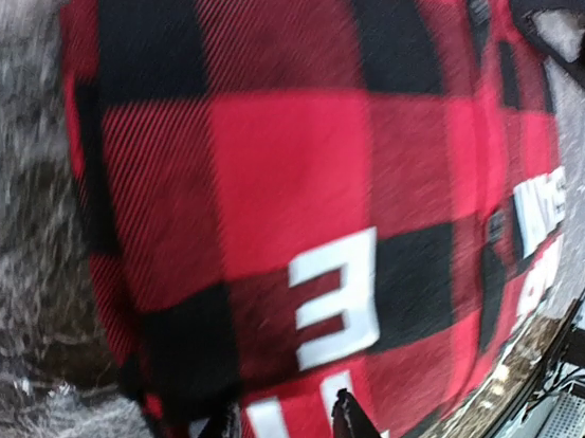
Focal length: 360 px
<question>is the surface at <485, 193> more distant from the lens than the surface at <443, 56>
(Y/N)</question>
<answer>Y</answer>
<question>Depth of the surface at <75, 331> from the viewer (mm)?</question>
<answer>It's roughly 86mm from the lens.</answer>
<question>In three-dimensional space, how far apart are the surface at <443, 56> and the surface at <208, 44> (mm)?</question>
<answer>About 77mm apart.</answer>
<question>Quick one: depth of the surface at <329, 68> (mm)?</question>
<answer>About 82mm.</answer>
